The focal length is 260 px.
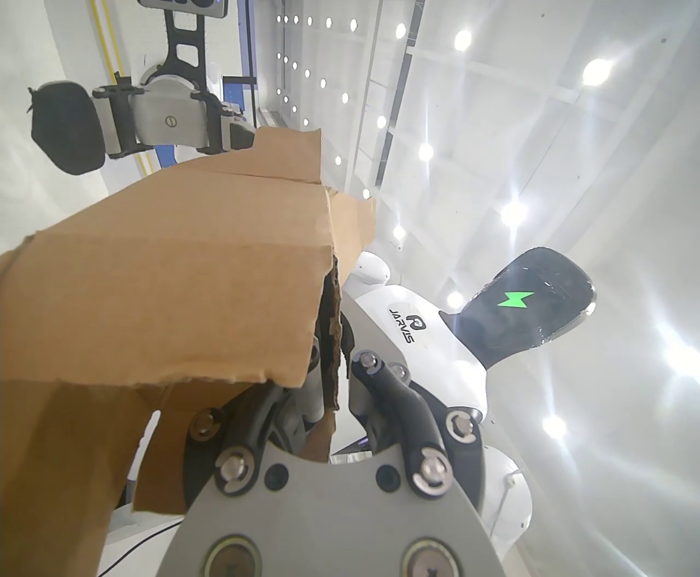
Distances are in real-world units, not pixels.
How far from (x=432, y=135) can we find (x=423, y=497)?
526.1cm

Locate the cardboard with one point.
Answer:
(163, 284)

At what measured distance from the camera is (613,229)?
2384 mm

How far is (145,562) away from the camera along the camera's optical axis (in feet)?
1.402

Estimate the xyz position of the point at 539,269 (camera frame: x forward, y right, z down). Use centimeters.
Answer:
(47.4, 38.2, -4.5)

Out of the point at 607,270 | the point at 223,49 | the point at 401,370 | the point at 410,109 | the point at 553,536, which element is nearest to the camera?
the point at 401,370

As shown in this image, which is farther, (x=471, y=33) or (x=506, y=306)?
(x=471, y=33)

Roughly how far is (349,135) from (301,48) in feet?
7.761

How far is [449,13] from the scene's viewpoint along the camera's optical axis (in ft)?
11.362

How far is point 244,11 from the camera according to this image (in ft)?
6.651

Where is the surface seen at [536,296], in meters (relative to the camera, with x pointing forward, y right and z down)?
(0.466, 0.371, 0.007)

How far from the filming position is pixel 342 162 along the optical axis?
6.360 metres

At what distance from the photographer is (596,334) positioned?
8.360 ft

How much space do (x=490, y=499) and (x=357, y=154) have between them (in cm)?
660.9

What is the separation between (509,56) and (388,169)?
2.634 meters

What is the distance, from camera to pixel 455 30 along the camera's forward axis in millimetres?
3471

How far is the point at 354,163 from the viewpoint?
6078mm

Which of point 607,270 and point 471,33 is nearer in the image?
point 607,270
